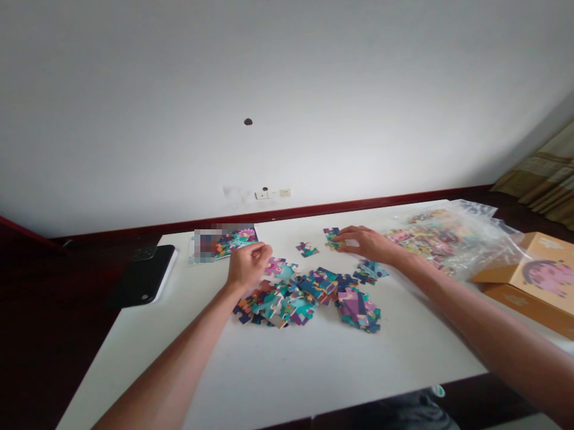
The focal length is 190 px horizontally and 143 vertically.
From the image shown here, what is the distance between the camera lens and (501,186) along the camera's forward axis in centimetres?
163.8

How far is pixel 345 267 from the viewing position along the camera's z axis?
1.319ft

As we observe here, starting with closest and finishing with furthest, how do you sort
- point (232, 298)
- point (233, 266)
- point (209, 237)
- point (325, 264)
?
point (232, 298)
point (233, 266)
point (325, 264)
point (209, 237)

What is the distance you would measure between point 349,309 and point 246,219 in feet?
4.126

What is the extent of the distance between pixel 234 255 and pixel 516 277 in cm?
50.1

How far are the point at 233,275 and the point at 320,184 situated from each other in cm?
124.9

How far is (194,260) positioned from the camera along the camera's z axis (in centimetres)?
46.7

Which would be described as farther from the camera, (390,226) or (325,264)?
(390,226)

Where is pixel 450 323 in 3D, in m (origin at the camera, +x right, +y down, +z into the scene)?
(0.264, 0.231, 0.287)

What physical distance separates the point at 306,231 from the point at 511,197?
2369 mm

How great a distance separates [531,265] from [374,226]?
0.281 metres

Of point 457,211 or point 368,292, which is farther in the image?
point 457,211

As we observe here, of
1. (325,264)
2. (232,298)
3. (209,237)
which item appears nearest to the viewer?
(232,298)

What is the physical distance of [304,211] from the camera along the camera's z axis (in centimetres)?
151.7

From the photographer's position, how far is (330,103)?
1.152 m

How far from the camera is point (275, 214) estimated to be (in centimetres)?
148.5

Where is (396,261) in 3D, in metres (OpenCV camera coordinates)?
(0.202, 0.113, 0.332)

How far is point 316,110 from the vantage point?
116.5 centimetres

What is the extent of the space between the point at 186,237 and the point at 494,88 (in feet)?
6.610

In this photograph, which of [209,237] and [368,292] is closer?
[368,292]

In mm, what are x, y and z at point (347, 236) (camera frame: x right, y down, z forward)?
(141, 65, 422)

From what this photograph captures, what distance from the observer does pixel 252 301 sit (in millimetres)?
352

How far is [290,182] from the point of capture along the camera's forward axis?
53.78 inches
